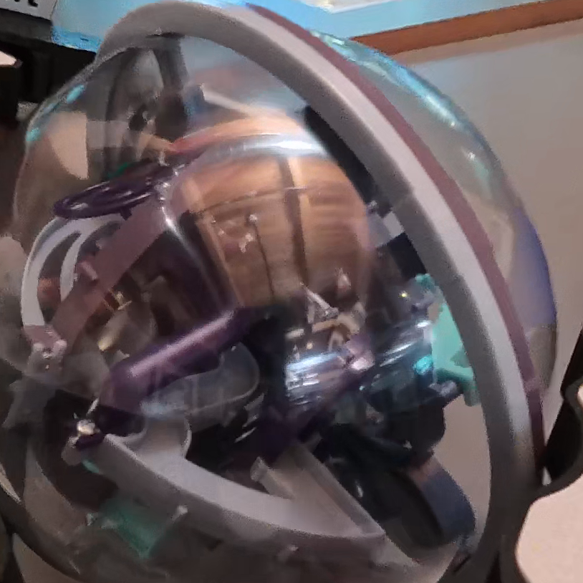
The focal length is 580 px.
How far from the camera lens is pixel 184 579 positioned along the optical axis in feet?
0.345

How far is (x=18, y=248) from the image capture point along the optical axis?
109mm

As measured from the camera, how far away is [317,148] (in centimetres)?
10.1

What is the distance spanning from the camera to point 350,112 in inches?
3.64

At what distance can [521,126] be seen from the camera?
51.5cm

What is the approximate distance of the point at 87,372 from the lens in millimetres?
99

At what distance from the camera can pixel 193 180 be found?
0.337 feet

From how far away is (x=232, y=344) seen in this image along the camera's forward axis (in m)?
0.098

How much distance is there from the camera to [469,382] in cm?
9.8
